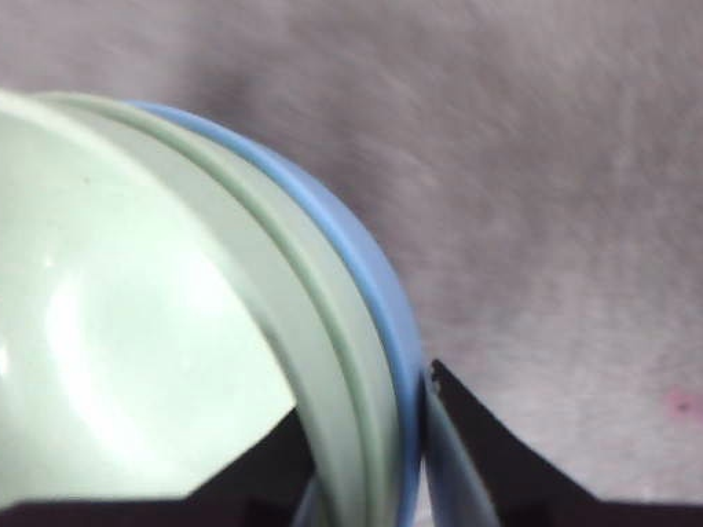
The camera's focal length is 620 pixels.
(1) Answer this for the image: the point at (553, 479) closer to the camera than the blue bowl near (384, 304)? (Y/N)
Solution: Y.
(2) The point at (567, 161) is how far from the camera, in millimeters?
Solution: Approx. 181 mm.
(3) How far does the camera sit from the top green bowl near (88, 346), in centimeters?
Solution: Approx. 15.9 cm.
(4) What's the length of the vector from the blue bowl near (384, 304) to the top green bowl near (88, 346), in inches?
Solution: Approx. 3.4 in.
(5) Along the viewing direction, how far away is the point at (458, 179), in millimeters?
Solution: Approx. 192 mm.
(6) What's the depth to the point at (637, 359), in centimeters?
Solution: Approx. 17.3 cm.
